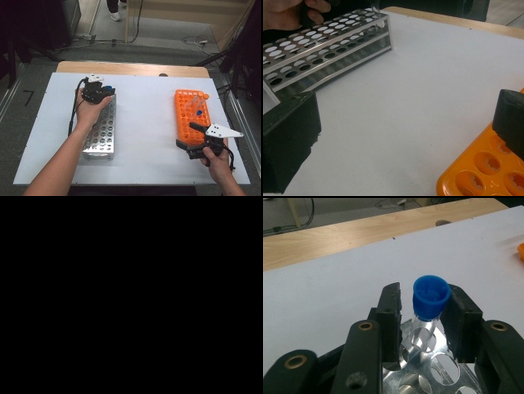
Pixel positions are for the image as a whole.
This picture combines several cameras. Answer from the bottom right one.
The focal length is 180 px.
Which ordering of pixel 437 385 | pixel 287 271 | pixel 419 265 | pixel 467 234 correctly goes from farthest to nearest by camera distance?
pixel 467 234, pixel 419 265, pixel 287 271, pixel 437 385

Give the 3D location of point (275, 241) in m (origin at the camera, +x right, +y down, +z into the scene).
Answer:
(-0.189, -0.089, 0.300)

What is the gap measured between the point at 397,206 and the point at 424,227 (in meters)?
1.506

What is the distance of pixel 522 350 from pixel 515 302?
23.4 centimetres

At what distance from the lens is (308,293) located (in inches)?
8.70

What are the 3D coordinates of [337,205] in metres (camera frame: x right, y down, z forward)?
(-0.487, -0.797, 1.602)

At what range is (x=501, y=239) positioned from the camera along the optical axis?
0.345 metres

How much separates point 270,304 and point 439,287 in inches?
8.11

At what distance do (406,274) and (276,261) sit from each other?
7.51 inches

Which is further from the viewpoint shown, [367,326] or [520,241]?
[520,241]

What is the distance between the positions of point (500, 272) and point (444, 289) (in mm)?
266

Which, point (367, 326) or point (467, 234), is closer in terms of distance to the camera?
point (367, 326)

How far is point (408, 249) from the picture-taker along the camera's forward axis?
0.294 meters

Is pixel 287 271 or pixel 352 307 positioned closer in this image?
pixel 352 307

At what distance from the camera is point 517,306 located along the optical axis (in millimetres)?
246

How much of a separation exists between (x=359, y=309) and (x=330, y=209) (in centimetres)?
161.3

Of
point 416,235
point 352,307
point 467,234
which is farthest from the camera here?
point 467,234

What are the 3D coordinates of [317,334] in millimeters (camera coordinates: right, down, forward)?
(-78, 40, 191)

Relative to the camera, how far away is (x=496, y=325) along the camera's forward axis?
7.2 cm

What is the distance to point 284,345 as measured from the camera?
181 millimetres

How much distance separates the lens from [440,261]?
0.933 ft

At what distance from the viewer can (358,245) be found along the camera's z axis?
1.028ft

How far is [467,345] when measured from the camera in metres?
0.079
